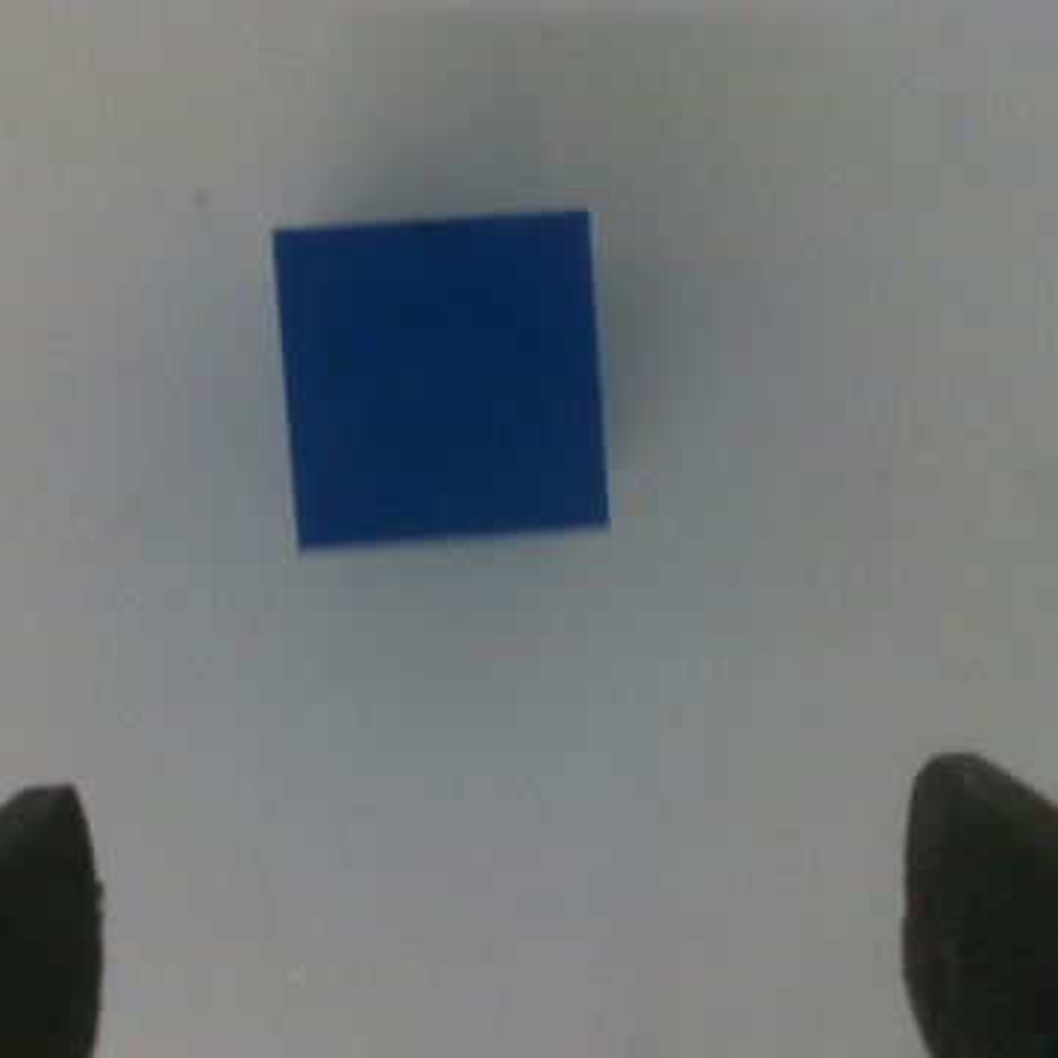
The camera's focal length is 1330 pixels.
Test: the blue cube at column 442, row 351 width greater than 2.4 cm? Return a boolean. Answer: True
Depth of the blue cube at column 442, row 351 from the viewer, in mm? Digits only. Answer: 208
